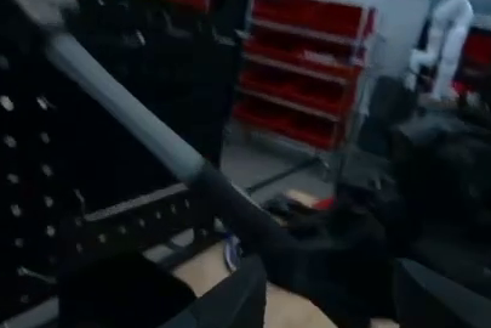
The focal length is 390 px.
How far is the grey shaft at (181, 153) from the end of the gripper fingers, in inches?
5.8 inches
